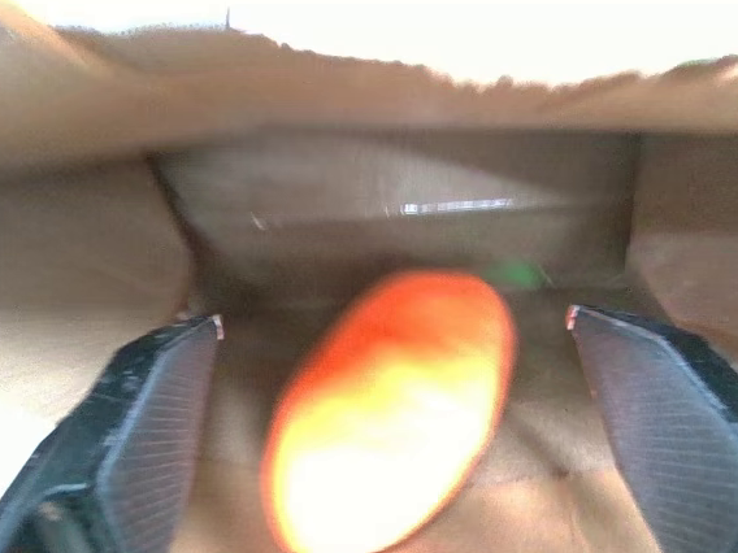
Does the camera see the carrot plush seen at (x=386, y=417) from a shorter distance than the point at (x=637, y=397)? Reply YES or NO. NO
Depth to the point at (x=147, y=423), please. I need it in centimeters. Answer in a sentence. The point at (x=147, y=423) appears at a camera distance of 7 centimeters.
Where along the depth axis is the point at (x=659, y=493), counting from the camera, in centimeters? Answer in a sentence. From where the picture was taken, the point at (x=659, y=493) is about 8 centimeters away.
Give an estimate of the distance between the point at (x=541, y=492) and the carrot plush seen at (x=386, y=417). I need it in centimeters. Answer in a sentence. A string stretched from the point at (x=541, y=492) to the carrot plush seen at (x=386, y=417) would measure 5 centimeters.
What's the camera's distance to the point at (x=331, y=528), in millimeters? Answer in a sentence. The estimated depth of the point at (x=331, y=528) from the camera is 109 millimeters.
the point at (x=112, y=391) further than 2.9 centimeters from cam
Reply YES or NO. YES
